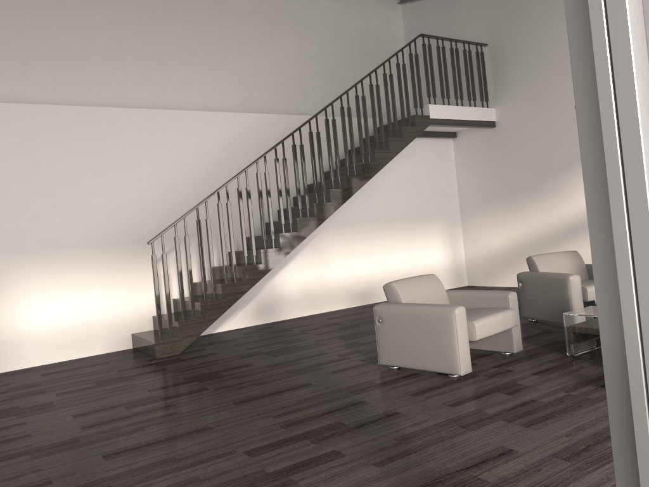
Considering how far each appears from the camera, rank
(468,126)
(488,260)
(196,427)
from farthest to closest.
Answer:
(488,260)
(468,126)
(196,427)

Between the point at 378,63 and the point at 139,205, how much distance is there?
5674 mm

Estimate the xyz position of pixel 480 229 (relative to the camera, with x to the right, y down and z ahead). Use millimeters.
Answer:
(2734, 142, 9829)

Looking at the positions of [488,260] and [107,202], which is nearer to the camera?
[107,202]

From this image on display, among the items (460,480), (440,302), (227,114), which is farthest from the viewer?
(227,114)

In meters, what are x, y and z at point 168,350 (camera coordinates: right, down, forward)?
(-1.72, 1.42, 6.18)

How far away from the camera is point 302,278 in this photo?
8.32 meters

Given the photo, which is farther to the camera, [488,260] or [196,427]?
[488,260]

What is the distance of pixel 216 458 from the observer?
309 cm

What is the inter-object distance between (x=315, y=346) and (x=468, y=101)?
5.84 m

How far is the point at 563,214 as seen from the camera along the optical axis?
848cm

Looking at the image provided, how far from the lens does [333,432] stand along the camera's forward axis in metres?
3.31

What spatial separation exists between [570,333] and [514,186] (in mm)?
5031

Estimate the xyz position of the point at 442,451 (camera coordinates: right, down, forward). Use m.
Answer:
(0.60, 1.18, 2.89)

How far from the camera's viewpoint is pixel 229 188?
779 centimetres

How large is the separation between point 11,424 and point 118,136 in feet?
12.7

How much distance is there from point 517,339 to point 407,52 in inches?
303

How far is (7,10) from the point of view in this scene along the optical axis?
24.1 ft

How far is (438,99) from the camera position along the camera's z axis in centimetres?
1046

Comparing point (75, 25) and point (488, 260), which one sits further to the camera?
point (488, 260)

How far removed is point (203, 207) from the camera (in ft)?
24.8

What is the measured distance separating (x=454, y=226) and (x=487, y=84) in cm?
253

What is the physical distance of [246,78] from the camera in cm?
917
